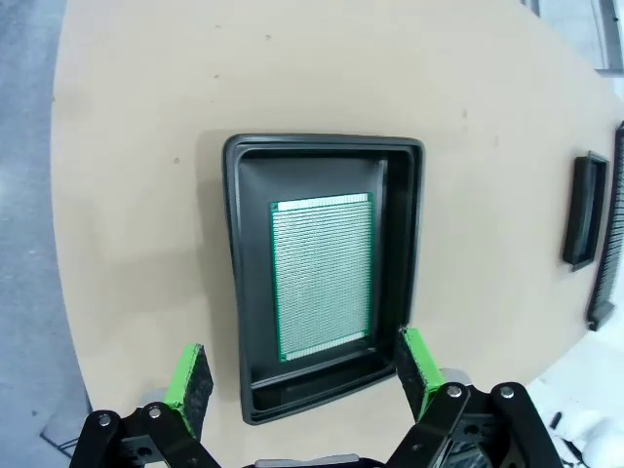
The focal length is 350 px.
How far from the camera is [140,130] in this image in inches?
6.73

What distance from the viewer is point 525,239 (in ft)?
1.241

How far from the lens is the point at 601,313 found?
1.997 ft

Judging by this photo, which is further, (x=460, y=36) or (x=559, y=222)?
(x=559, y=222)

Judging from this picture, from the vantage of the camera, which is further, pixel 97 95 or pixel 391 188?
pixel 391 188

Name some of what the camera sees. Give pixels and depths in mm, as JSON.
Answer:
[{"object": "black tray", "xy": [255, 294], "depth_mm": 226}]

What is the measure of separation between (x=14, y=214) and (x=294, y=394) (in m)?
1.028

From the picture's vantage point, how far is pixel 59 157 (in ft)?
0.499

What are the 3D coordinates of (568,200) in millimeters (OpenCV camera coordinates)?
(389, -58, 429)

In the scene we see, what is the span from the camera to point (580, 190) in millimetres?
411

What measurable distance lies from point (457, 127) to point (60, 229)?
30.5cm

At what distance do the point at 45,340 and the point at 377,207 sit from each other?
1189 millimetres

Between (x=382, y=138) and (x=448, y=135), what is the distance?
0.334 feet

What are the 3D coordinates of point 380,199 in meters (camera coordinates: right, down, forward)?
(0.051, -0.029, 0.255)

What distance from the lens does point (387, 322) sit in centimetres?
27.5

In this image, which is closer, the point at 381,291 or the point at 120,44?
the point at 120,44

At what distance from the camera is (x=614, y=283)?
0.653 metres

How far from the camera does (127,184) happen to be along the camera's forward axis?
17.4cm
